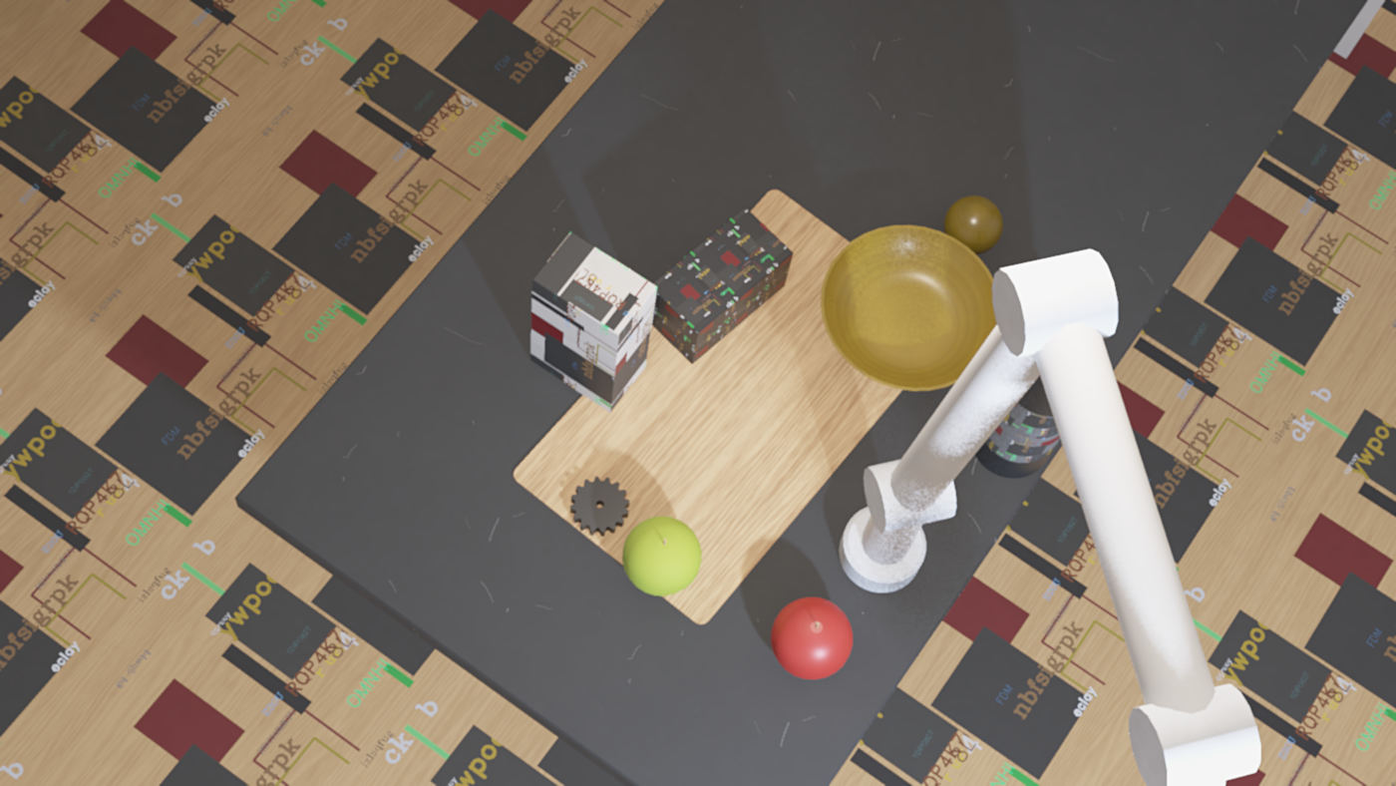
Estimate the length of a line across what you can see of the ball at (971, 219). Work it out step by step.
Actual size ≈ 5.5 cm
Edge pixels: (951, 206), (999, 238)
Size in pixels = √((999 − 951)² + (238 − 206)²) = 58 px
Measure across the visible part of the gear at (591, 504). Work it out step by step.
Actual size ≈ 4.9 cm
Edge pixels: (572, 503), (626, 508)
Size in pixels = √((626 − 572)² + (508 − 503)²) = 54 px
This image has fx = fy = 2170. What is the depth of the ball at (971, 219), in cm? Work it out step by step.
Distance = focal length × actual size ÷ size in pixels = 2170 × 5.5 ÷ 58 = 205.8 cm
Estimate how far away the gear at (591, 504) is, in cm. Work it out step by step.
Distance = focal length × actual size ÷ size in pixels = 2170 × 4.9 ÷ 54 = 196.9 cm
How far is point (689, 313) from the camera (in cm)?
197.1
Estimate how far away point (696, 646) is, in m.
1.925
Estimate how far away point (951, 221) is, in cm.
206.6
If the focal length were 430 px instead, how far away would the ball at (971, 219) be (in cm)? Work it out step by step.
Distance = focal length × actual size ÷ size in pixels = 430 × 5.5 ÷ 58 = 40.8 cm
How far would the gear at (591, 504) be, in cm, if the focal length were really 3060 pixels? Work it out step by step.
Distance = focal length × actual size ÷ size in pixels = 3060 × 4.9 ÷ 54 = 277.7 cm
